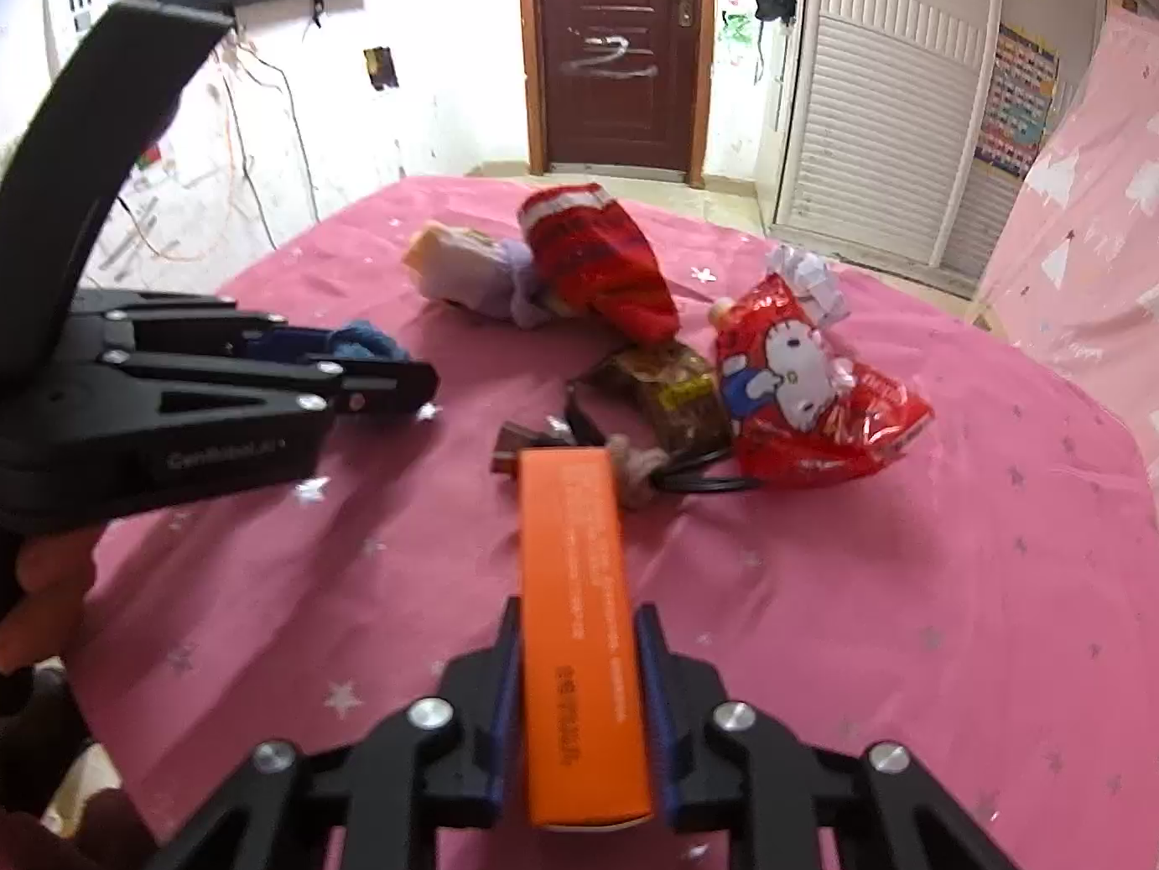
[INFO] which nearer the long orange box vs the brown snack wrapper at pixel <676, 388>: the long orange box
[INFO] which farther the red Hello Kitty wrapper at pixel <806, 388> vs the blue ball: the blue ball
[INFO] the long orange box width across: 2.4 cm
